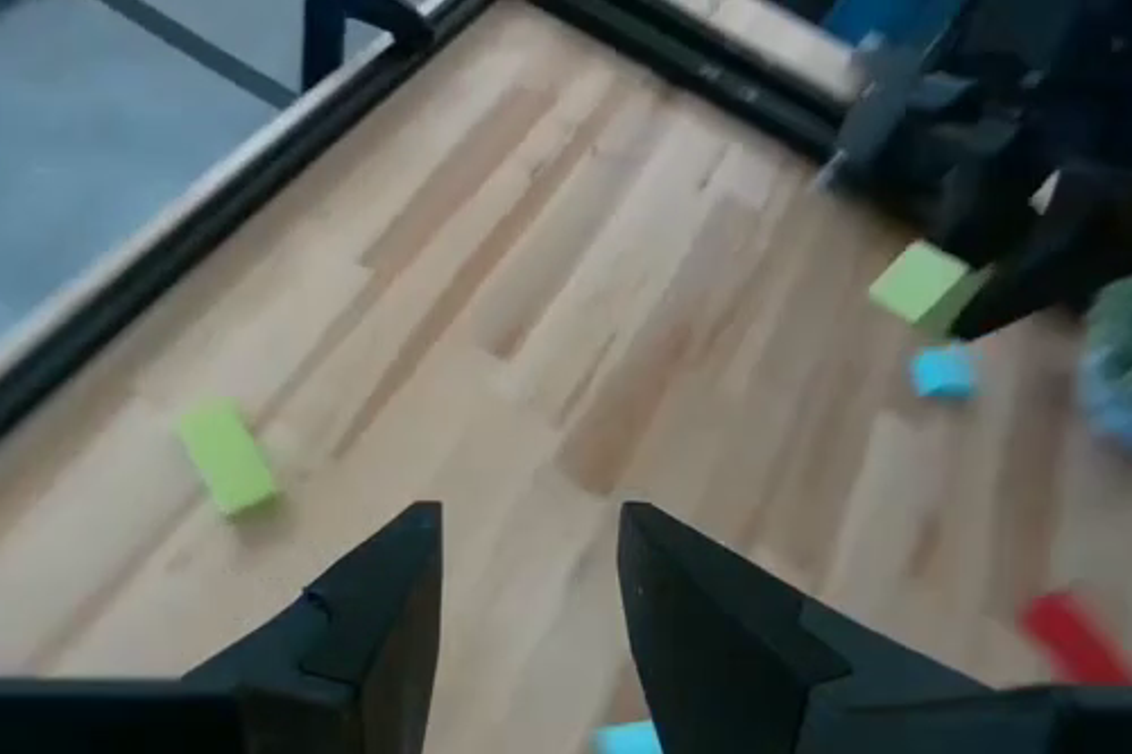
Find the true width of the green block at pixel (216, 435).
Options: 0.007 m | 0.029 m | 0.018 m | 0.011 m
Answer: 0.029 m
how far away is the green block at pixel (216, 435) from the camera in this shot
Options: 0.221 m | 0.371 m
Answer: 0.371 m
